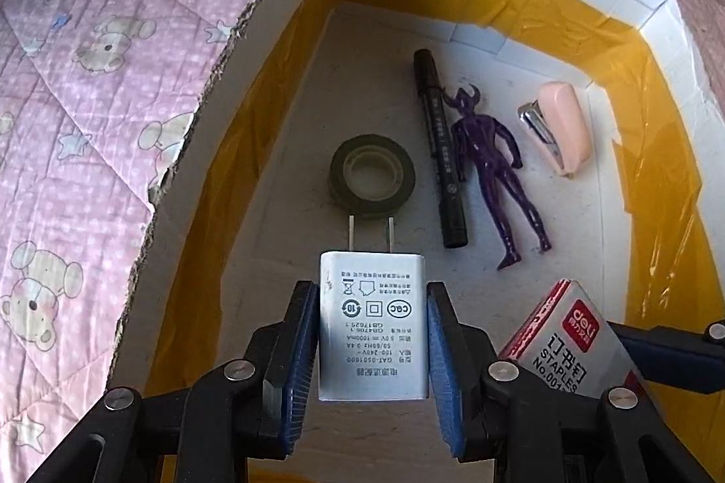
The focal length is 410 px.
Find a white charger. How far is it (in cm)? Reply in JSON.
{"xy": [373, 294], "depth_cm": 10.7}
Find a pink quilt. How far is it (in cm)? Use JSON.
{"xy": [41, 116], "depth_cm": 21.3}
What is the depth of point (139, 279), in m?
0.082
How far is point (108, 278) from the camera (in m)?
0.186
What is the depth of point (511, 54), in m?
0.284
